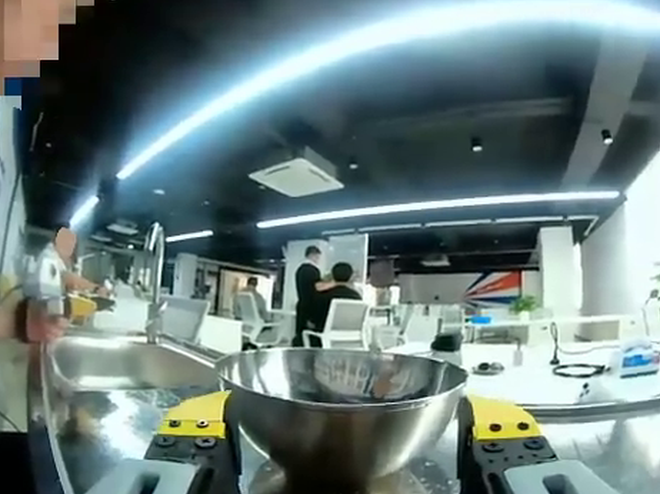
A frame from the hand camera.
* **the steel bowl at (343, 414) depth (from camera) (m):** 0.14
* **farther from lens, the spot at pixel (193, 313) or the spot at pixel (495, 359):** spot at pixel (193, 313)
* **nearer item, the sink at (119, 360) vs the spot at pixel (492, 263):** sink at (119, 360)
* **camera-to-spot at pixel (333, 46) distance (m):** 1.83
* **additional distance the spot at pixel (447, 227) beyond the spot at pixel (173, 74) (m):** 2.78
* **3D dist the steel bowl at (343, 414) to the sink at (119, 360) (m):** 0.78
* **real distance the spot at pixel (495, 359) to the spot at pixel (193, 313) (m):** 1.16
